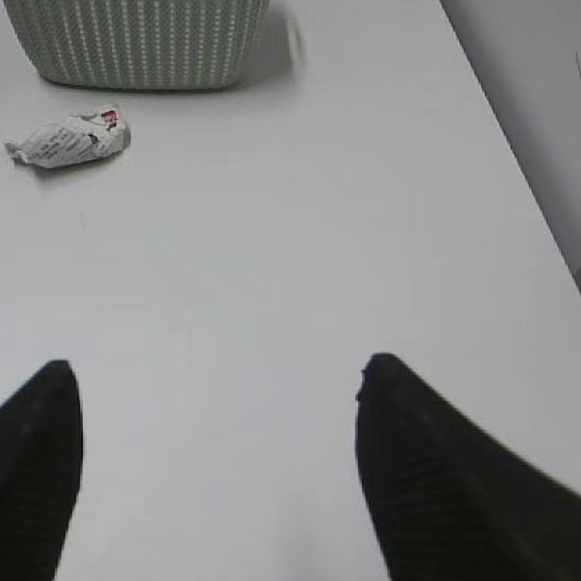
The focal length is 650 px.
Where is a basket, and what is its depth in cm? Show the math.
Pixel: (90, 31)
Edge pixels: (16, 33), (258, 33)
Span in the image = 258 - 16 = 242 px
Physical span ~ 17.5 cm
Depth = focal length * physical span / span in the image = 650 * 17.5 / 242 = 47.0 cm
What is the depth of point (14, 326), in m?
0.380
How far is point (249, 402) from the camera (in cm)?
35.7
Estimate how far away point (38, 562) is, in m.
0.095
